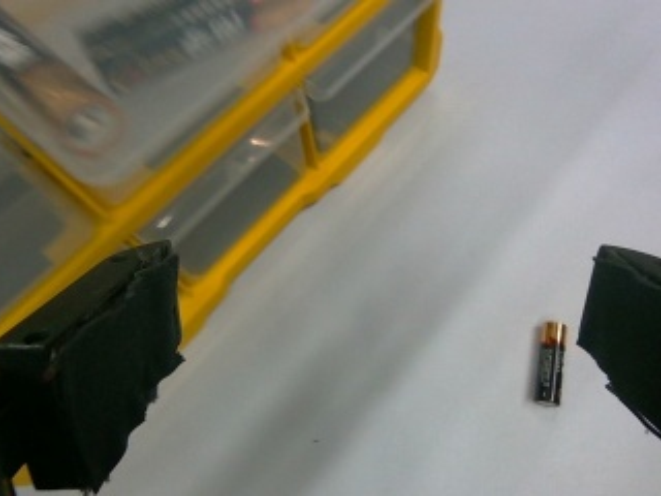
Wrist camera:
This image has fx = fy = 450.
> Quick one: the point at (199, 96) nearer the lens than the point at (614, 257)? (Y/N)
N
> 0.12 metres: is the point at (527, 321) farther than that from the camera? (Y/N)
Y
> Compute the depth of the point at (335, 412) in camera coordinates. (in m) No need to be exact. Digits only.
0.27
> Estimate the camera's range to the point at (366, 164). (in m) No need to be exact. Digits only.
0.34
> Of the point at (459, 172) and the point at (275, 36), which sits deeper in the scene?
point at (459, 172)
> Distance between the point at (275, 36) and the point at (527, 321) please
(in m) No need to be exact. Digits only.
0.22
